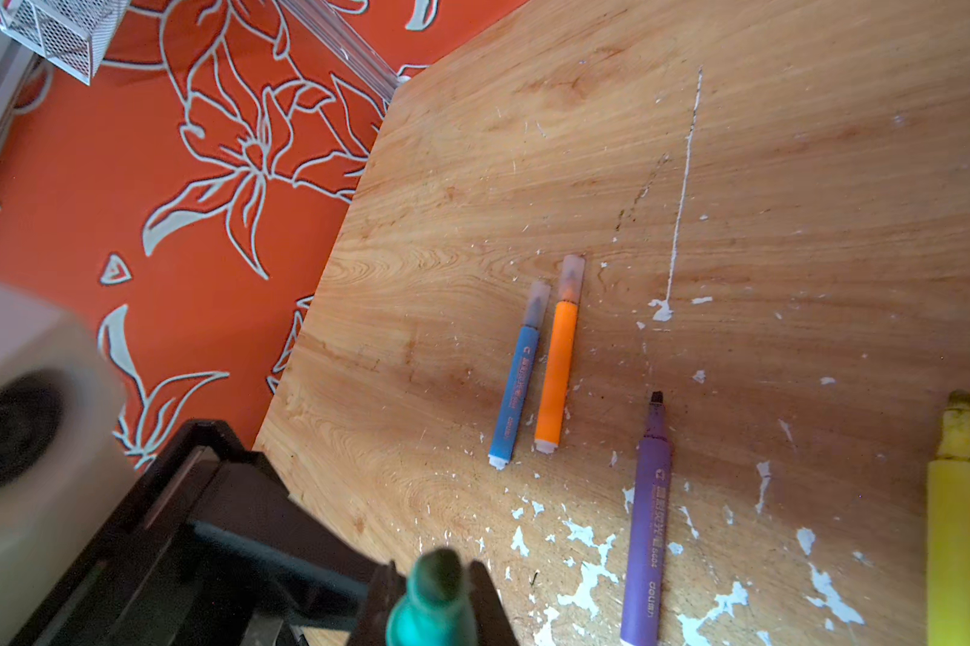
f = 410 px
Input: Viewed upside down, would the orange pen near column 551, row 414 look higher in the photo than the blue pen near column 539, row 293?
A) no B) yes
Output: B
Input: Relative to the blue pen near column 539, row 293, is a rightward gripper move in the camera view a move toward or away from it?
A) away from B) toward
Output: B
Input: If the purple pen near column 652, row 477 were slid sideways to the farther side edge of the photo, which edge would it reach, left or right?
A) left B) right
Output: A
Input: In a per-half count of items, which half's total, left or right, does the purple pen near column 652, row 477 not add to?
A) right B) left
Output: B
